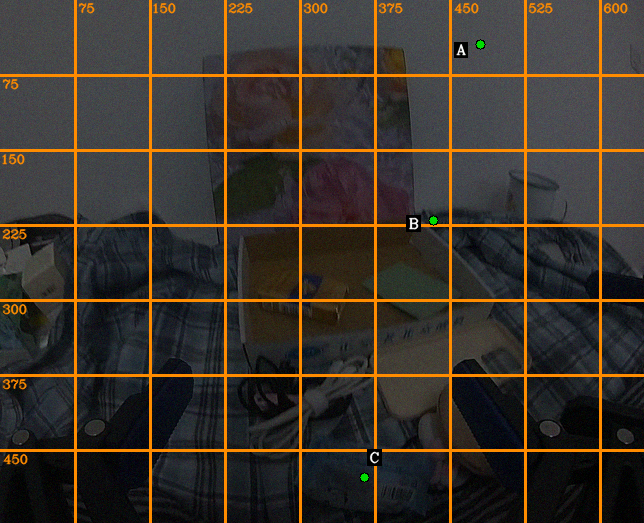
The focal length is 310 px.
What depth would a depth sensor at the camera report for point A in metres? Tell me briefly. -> I'd say 0.410 metres.
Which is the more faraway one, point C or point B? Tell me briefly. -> I think point B.
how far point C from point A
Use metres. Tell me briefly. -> It comes to 0.638 metres.
